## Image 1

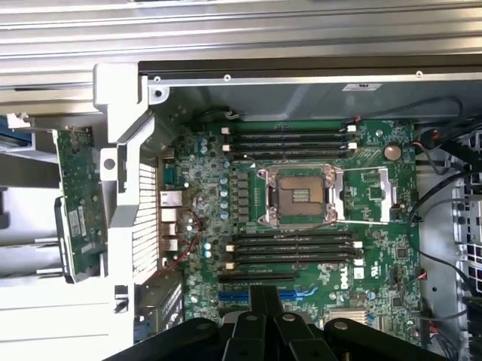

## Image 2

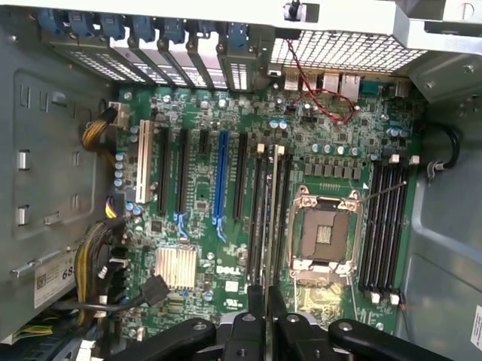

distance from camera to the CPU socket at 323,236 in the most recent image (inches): 12.7
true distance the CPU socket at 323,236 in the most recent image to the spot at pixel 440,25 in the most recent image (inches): 8.4
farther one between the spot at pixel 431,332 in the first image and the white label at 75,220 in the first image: spot at pixel 431,332 in the first image
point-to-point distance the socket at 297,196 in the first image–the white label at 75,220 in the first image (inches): 9.6
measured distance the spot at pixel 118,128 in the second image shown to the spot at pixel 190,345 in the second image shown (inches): 11.0
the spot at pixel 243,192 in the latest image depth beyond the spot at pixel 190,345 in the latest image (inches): 9.1
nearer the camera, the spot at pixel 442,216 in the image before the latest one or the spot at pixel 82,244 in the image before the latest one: spot at pixel 82,244 in the image before the latest one
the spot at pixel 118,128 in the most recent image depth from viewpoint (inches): 12.4
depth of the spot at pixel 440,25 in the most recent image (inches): 6.8
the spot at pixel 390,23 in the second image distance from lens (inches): 6.2
